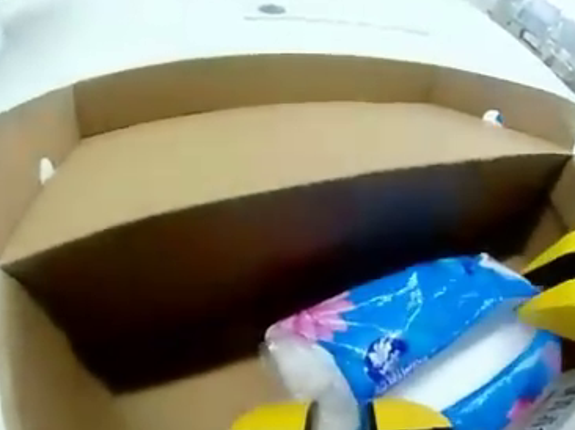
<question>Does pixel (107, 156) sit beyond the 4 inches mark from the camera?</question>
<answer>Yes</answer>
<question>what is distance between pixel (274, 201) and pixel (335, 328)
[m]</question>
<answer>0.055 metres or so.</answer>
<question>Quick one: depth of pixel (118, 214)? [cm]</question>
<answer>Looks like 8.7 centimetres.</answer>
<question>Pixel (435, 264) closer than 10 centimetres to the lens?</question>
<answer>No</answer>
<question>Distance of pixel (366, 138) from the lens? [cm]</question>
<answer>14.4 centimetres or so.</answer>
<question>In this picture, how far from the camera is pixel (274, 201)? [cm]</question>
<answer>10.0 centimetres or so.</answer>
